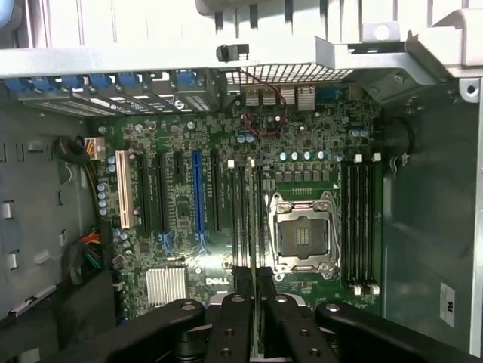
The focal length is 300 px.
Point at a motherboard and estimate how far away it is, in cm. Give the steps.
Location: (204, 197)
Edges: (100, 206), (381, 200)
Size in pixels = √((381 − 100)² + (206 − 200)²) = 281 px
True size ≈ 31.8 cm
Distance = focal length × true size ÷ size in pixels = 300 × 31.8 ÷ 281 = 34.0 cm
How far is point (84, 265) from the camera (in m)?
0.316
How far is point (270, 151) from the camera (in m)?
0.333
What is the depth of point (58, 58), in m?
0.179
